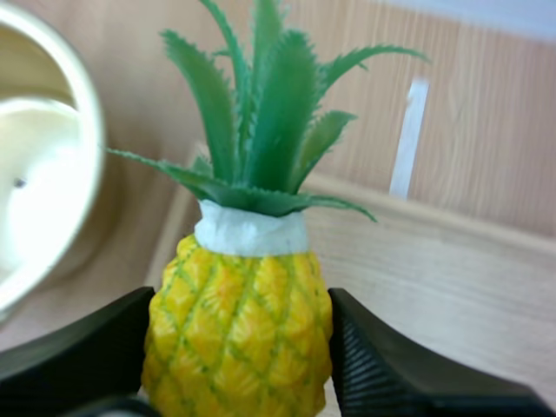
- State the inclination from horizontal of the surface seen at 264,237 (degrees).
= 17
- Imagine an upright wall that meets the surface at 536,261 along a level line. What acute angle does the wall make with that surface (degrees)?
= 60
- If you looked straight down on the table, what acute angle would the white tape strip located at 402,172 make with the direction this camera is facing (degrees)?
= 15
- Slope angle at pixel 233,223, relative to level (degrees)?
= 9
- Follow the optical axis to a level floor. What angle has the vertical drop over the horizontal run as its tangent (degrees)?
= 78
